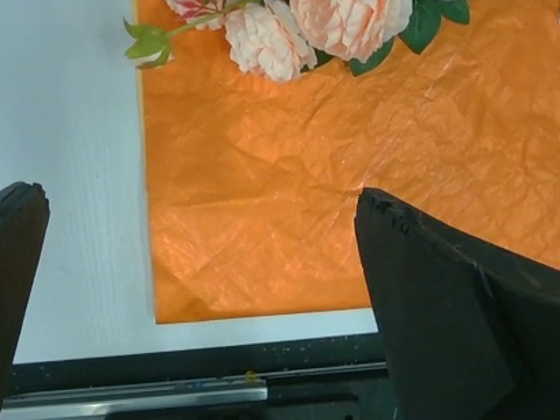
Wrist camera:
<question>Does the TCP fall short of the paper at pixel (387, 168) after 0.069 m along its heading? Reply YES or NO.</question>
<answer>YES</answer>
<question>What lateral correction lines the TCP up with the paper at pixel (387, 168)? Report lengths in metres.</question>
<answer>right: 0.135 m</answer>
